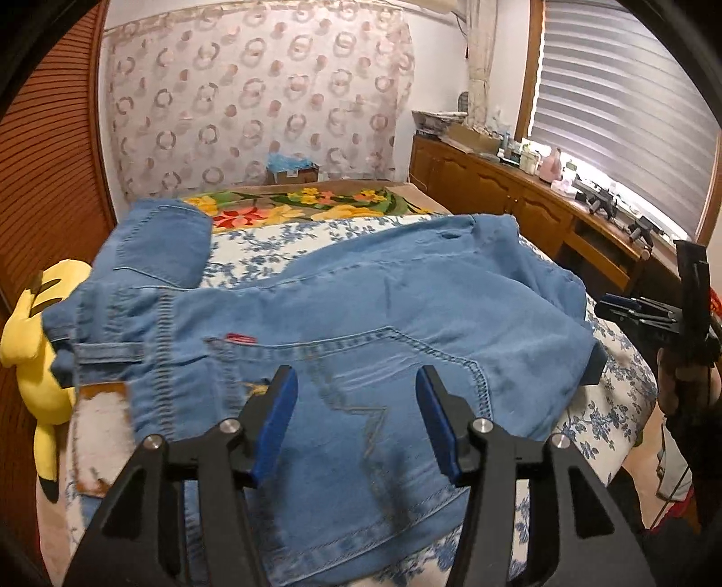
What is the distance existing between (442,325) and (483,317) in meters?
0.043

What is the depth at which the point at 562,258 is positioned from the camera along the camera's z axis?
45.52 inches

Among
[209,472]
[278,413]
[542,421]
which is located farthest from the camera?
[542,421]

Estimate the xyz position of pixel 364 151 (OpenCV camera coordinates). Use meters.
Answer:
(0.049, -1.171, 1.979)

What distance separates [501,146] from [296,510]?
7.003 ft

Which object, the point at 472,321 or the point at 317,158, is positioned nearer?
the point at 472,321

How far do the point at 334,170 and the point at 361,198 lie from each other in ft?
3.035

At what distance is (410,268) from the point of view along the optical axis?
11.49 inches

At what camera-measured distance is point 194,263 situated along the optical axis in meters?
0.275

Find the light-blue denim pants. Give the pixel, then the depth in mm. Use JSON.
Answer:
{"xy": [361, 316], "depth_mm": 227}

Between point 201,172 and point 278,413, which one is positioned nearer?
point 278,413

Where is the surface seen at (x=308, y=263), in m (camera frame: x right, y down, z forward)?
(-0.053, -0.039, 0.294)

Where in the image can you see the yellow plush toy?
(32, 361)

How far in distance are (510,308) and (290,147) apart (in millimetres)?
2029

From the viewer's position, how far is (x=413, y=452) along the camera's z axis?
140 mm

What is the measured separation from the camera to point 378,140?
1.953 metres

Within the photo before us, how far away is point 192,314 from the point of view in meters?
0.170

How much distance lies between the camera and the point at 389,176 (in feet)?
7.150

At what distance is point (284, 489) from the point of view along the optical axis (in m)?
0.116
